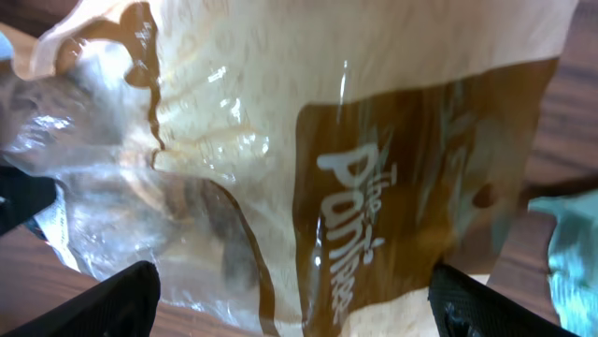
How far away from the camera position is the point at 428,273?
0.11 meters

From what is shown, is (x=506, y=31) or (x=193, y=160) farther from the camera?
(x=193, y=160)

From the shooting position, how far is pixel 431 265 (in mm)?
105

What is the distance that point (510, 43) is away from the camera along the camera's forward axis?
0.08 metres

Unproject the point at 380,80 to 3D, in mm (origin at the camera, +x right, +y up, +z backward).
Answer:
(24, 25, -85)

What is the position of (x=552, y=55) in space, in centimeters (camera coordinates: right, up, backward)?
(6.6, 2.9, -7.7)

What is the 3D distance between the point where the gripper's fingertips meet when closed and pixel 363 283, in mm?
28

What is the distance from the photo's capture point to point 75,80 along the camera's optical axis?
109 mm

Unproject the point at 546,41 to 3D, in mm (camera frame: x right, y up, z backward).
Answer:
(63, 32, -76)

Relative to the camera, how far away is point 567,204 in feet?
0.29

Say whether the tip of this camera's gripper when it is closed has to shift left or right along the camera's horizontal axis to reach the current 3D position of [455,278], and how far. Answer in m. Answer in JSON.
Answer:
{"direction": "right", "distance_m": 0.043}

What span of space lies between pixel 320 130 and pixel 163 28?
6.0 centimetres

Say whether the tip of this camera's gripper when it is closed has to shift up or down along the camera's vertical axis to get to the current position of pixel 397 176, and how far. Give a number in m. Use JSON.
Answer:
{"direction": "up", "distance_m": 0.032}

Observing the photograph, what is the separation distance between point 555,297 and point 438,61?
3.64 inches

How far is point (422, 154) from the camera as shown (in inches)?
3.58

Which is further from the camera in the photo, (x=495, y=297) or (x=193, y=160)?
(x=193, y=160)

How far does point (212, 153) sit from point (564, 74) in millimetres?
104

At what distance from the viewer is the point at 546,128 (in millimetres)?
85

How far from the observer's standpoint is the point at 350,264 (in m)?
0.10

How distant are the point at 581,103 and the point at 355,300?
3.57 inches

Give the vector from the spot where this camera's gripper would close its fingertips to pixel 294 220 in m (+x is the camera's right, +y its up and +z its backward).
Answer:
(0.000, 0.017, -0.009)

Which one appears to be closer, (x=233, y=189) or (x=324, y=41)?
(x=324, y=41)

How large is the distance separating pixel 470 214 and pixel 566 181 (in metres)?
0.03

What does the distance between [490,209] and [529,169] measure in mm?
17

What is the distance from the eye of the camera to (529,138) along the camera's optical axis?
0.09 m
